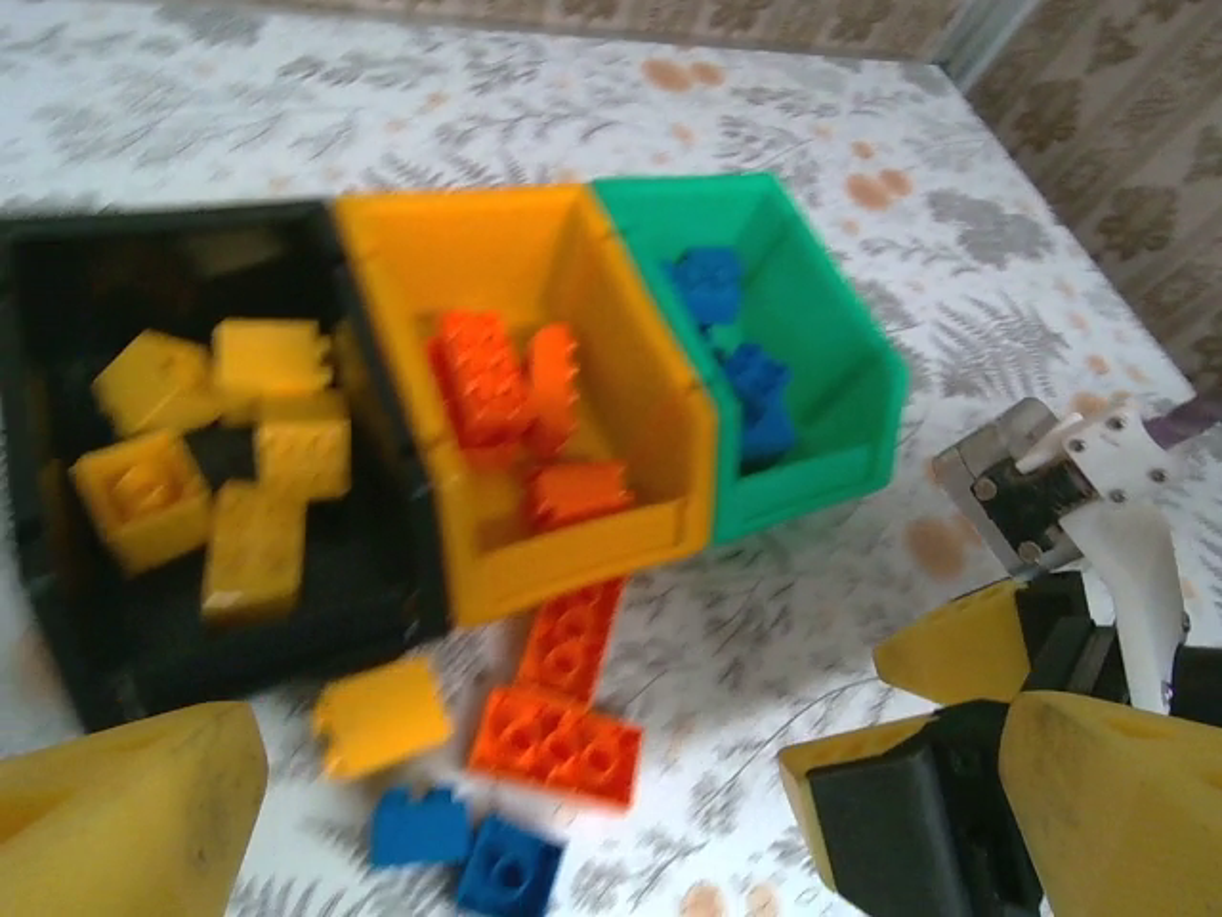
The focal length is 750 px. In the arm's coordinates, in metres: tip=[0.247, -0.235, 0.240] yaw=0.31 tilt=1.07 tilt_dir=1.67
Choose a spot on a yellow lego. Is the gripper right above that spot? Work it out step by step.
Yellow lego: at (379, 717)
Spot straight below the gripper: (436, 861)
Gap right in the image ≈ -0.026 m
Gap up in the image ≈ 0.044 m
Image right, in the arm's axes = (cos(yaw), sin(yaw)) = (cos(0.31), sin(0.31)) = (0.952, 0.305)
Image up, in the arm's axes = (-sin(yaw), cos(yaw)) = (-0.305, 0.952)
Move = gap right · image right + gap up · image up = -0.026 · (0.952, 0.305) + 0.044 · (-0.305, 0.952) = (-0.038, 0.034) m
Target = tip + move = (0.247, -0.235) + (-0.038, 0.034) = (0.209, -0.201) m
Distance to move = √((-0.038)² + 0.034²) = 0.051 m
Lined up (within 0.02 m)? 0.051 ≥ 0.02, so no
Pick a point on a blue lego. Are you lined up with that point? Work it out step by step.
Blue lego: at (426, 830)
Spot straight below the gripper: (436, 861)
Gap right in the image ≈ -0.005 m
Gap up in the image ≈ 0.009 m
Image right, in the arm's axes = (cos(yaw), sin(yaw)) = (cos(0.31), sin(0.31)) = (0.952, 0.305)
Image up, in the arm's axes = (-sin(yaw), cos(yaw)) = (-0.305, 0.952)
Move = gap right · image right + gap up · image up = -0.005 · (0.952, 0.305) + 0.009 · (-0.305, 0.952) = (-0.008, 0.007) m
Target = tip + move = (0.247, -0.235) + (-0.008, 0.007) = (0.239, -0.228) m
Distance to move = √((-0.008)² + 0.007²) = 0.011 m
Lined up (within 0.02 m)? 0.011 < 0.02, so yes
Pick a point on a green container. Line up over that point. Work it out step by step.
Green container: at (804, 314)
Spot straight below the gripper: (436, 861)
Gap right in the image ≈ 0.164 m
Gap up in the image ≈ 0.268 m
Image right, in the arm's axes = (cos(yaw), sin(yaw)) = (cos(0.31), sin(0.31)) = (0.952, 0.305)
Image up, in the arm's axes = (-sin(yaw), cos(yaw)) = (-0.305, 0.952)
Move = gap right · image right + gap up · image up = 0.164 · (0.952, 0.305) + 0.268 · (-0.305, 0.952) = (0.074, 0.305) m
Target = tip + move = (0.247, -0.235) + (0.074, 0.305) = (0.321, 0.070) m
Distance to move = √(0.074² + 0.305²) = 0.314 m
Lined up before moving (within 0.02 m)? 0.314 ≥ 0.02, so no
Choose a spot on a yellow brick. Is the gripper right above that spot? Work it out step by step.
Yellow brick: at (256, 545)
Spot straight below the gripper: (436, 861)
Gap right in the image ≈ -0.080 m
Gap up in the image ≈ 0.107 m
Image right, in the arm's axes = (cos(yaw), sin(yaw)) = (cos(0.31), sin(0.31)) = (0.952, 0.305)
Image up, in the arm's axes = (-sin(yaw), cos(yaw)) = (-0.305, 0.952)
Move = gap right · image right + gap up · image up = -0.080 · (0.952, 0.305) + 0.107 · (-0.305, 0.952) = (-0.109, 0.077) m
Target = tip + move = (0.247, -0.235) + (-0.109, 0.077) = (0.138, -0.158) m
Distance to move = √((-0.109)² + 0.077²) = 0.133 m
Lined up (within 0.02 m)? 0.133 ≥ 0.02, so no
